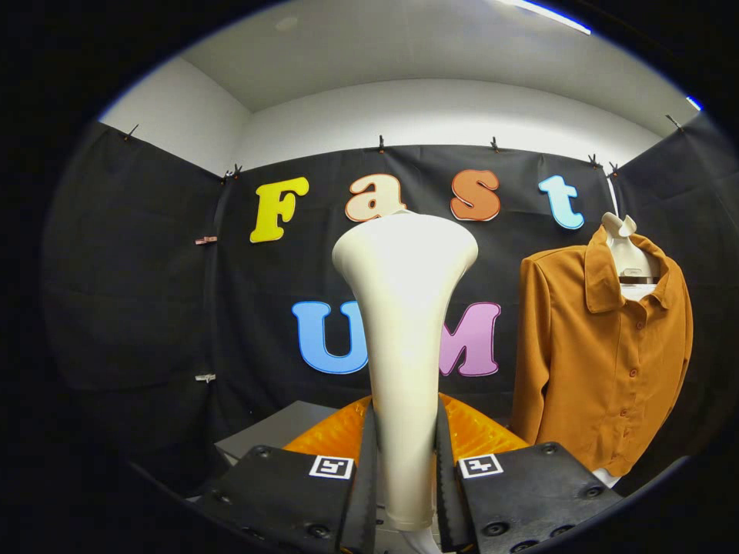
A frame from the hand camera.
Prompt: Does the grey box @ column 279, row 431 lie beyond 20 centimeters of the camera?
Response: yes

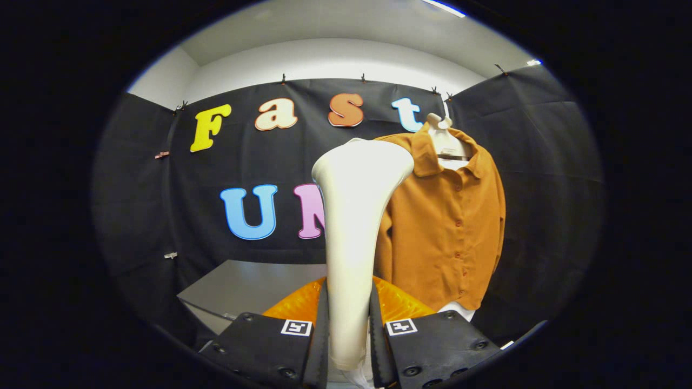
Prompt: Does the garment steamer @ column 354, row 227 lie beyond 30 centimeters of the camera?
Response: no

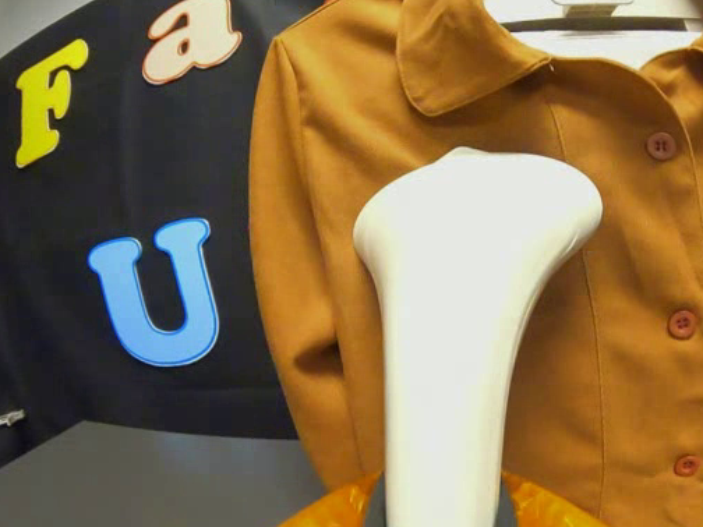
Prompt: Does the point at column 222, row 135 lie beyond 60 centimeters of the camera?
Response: yes

